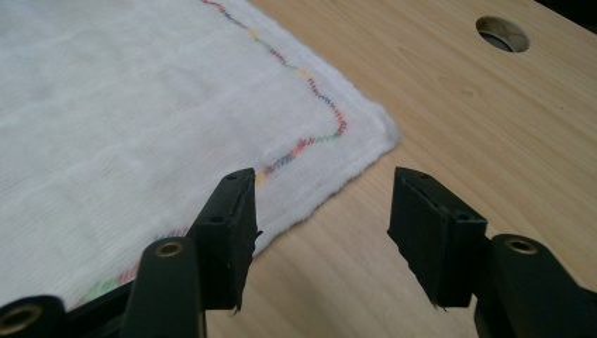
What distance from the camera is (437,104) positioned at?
21.6 centimetres

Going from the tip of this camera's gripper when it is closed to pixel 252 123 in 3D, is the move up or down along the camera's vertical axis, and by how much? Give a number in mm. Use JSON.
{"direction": "up", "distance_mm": 34}

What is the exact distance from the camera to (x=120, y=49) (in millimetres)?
200

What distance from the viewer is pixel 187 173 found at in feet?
0.530

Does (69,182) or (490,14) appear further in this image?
(490,14)

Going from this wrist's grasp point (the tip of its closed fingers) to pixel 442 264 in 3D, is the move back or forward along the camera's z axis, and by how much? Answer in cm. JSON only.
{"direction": "back", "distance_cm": 4.2}

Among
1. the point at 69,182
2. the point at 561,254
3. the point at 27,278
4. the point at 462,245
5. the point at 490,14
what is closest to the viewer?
the point at 462,245

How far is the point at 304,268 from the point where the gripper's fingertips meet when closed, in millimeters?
55

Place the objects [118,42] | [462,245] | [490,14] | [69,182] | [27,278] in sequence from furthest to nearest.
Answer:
1. [490,14]
2. [118,42]
3. [69,182]
4. [27,278]
5. [462,245]

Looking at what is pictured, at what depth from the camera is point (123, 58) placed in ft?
0.644

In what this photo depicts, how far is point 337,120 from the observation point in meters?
0.196

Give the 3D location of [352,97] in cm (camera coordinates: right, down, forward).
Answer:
(3.7, -4.8, 20.8)

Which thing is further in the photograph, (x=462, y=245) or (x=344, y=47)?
(x=344, y=47)

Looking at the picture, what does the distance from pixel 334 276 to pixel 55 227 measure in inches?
5.16

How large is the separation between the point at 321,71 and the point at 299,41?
0.033m

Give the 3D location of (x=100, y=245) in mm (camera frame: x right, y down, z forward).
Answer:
(-89, 35, 137)

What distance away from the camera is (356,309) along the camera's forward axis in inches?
5.60

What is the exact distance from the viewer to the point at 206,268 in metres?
0.069

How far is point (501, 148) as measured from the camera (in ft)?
0.669

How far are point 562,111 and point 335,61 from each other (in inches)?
6.99

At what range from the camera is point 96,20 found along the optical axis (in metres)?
0.210

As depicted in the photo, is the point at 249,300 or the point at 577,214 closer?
the point at 249,300

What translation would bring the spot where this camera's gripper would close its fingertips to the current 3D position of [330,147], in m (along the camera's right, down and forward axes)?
(0.011, -0.020, 0.072)

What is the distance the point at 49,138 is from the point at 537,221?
0.278m

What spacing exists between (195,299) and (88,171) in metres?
0.138

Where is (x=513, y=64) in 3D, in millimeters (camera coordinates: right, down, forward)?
(179, -87, 253)

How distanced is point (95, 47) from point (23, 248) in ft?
0.433
